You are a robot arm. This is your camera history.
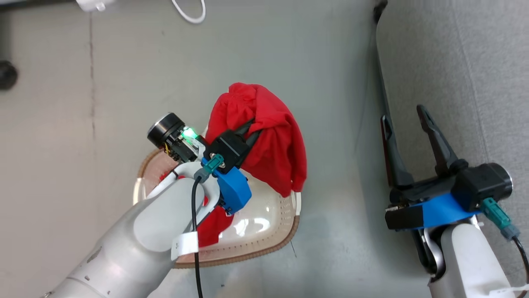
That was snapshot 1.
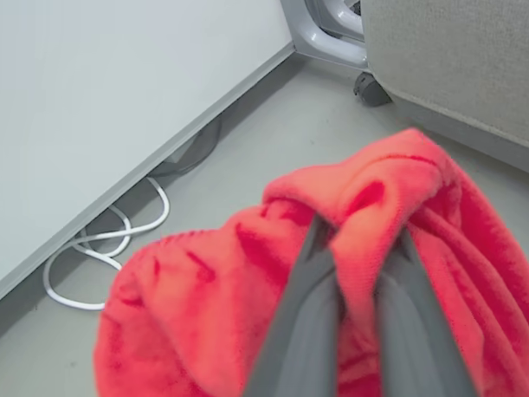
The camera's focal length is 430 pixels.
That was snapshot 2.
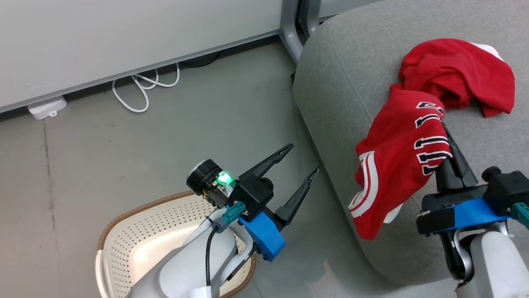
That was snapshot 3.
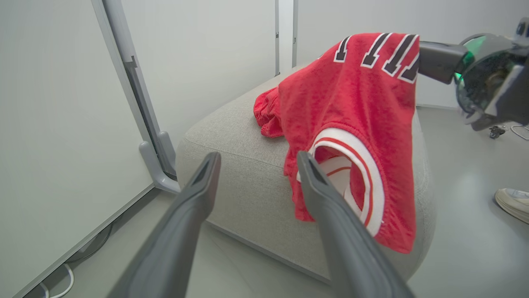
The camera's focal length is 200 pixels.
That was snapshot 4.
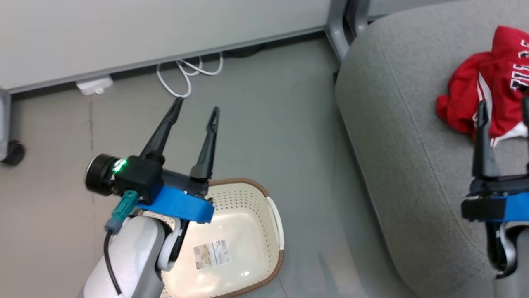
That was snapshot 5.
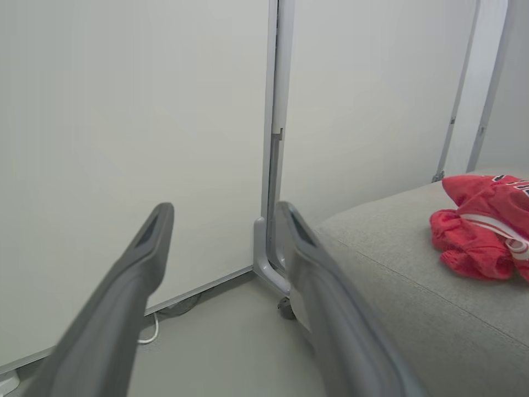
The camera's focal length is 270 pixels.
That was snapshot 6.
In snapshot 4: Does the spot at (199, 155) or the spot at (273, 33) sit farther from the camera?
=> The spot at (273, 33).
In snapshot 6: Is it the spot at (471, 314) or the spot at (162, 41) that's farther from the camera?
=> The spot at (162, 41).
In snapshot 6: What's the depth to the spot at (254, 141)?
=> 72.0 centimetres.
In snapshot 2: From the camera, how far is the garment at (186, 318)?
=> 9.6 centimetres.
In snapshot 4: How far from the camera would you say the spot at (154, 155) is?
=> 72.0 centimetres.
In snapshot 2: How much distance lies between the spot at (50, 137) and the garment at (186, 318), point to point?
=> 51.9 centimetres.
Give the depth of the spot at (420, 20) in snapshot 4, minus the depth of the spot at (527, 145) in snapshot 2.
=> 56.2 centimetres.
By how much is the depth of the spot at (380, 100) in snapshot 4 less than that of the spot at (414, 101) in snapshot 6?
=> 97.5 centimetres.
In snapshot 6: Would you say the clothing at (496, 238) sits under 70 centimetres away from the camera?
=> Yep.
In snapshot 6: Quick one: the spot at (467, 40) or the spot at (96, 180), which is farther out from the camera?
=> The spot at (467, 40).
